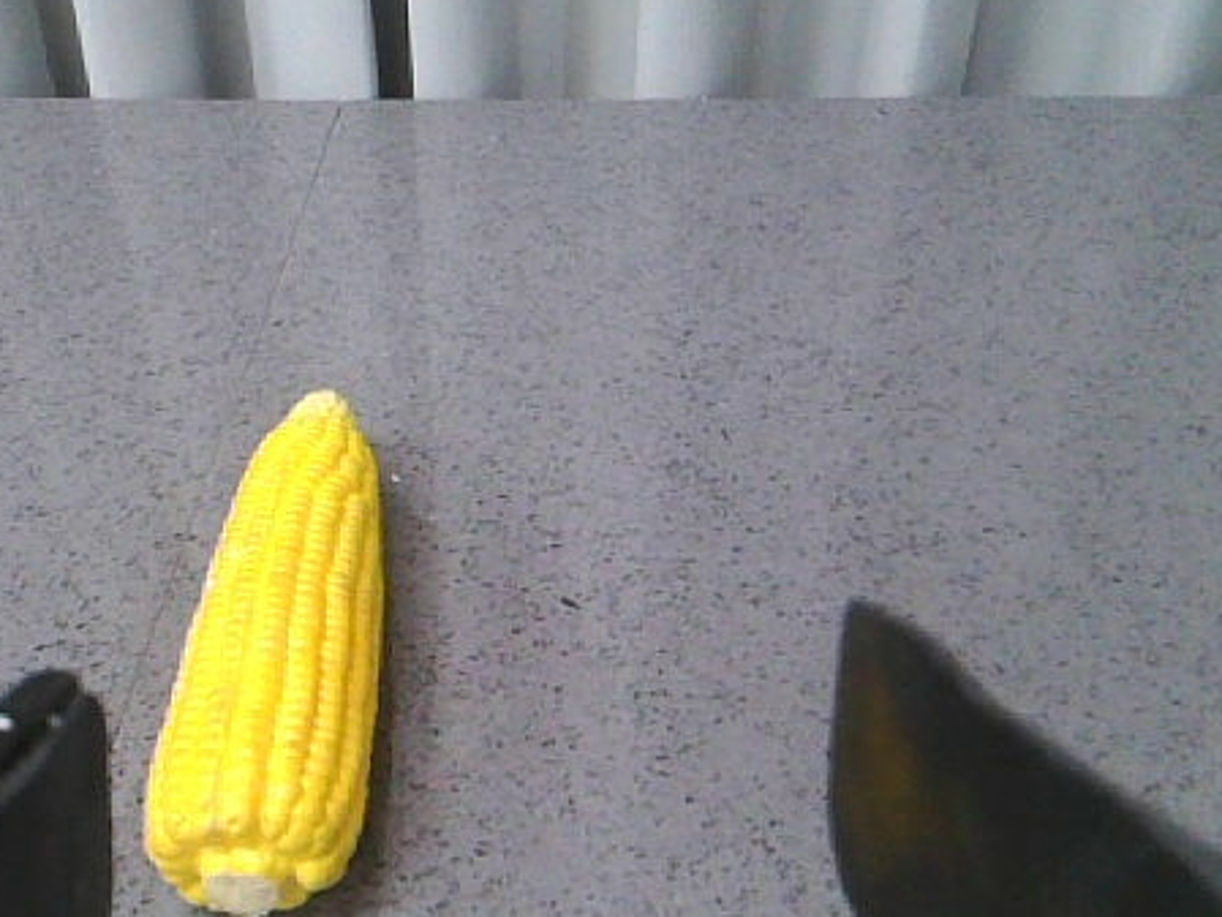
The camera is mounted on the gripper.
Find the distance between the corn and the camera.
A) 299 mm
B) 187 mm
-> A
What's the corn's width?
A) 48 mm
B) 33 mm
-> A
